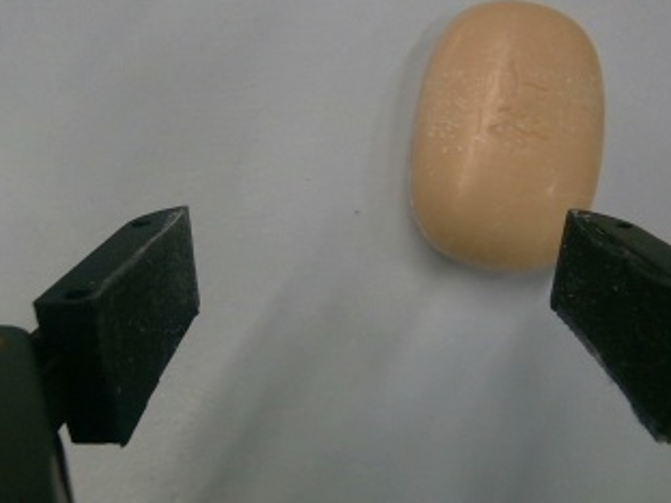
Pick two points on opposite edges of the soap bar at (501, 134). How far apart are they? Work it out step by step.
Actual size ≈ 5.4 cm
Opposite edges: (416, 127), (600, 144)
Apparent size = √((600 − 416)² + (144 − 127)²) = 185 px
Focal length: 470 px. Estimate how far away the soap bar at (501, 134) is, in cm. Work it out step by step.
Depth = focal length × actual size ÷ apparent size = 470 × 5.4 ÷ 185 = 13.7 cm
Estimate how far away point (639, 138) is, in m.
0.167
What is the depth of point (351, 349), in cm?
14.7
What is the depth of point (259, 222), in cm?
15.7
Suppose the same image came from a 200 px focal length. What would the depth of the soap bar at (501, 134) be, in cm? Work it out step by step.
Depth = focal length × actual size ÷ apparent size = 200 × 5.4 ÷ 185 = 5.8 cm
